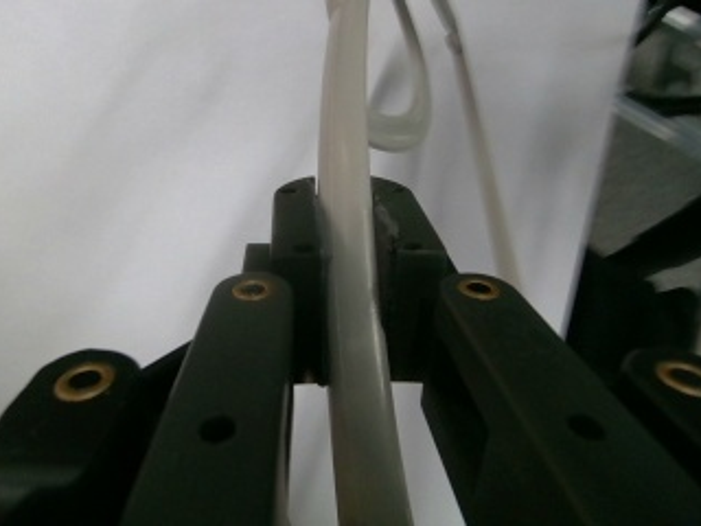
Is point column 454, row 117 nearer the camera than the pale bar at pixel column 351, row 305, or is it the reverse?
pale bar at pixel column 351, row 305
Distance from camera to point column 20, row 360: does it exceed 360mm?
No.
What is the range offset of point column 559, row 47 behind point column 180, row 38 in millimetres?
97
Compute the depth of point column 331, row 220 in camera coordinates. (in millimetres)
95
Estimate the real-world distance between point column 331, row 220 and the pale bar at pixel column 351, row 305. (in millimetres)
19
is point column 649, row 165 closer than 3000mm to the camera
Yes.
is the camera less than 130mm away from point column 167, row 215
No.
